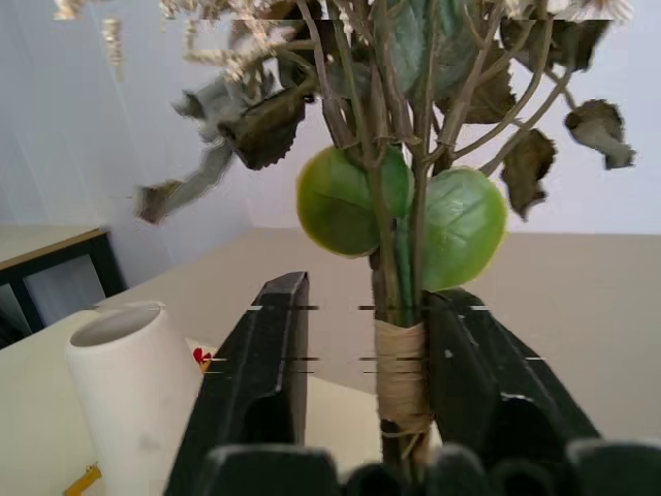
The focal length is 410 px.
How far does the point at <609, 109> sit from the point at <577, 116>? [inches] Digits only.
0.3

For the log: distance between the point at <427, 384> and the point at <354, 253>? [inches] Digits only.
1.3

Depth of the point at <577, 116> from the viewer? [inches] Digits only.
4.2

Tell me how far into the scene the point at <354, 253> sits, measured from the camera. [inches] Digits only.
3.7

